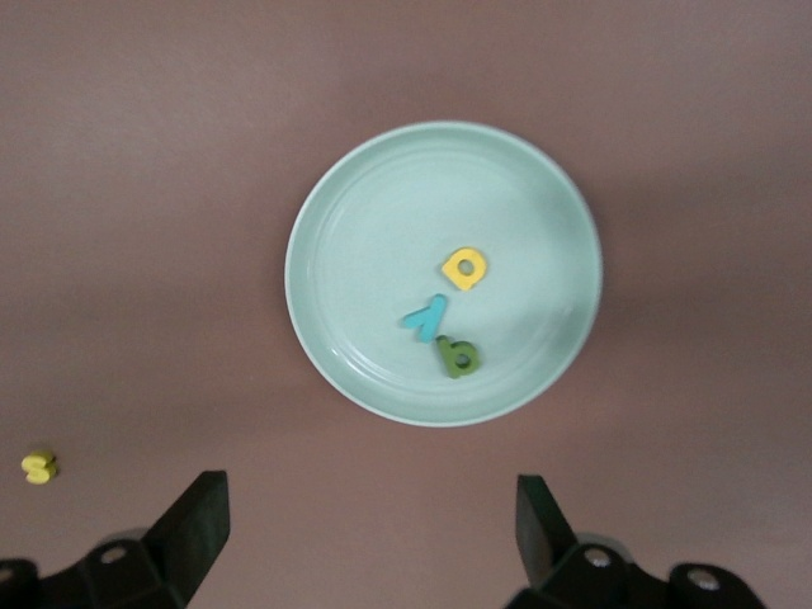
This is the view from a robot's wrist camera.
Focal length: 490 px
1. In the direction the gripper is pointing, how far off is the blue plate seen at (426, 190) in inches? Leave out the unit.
6.3
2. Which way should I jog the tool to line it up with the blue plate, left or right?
right
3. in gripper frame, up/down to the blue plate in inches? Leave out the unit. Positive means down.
-4.5
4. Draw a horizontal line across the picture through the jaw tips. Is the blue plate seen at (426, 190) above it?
yes
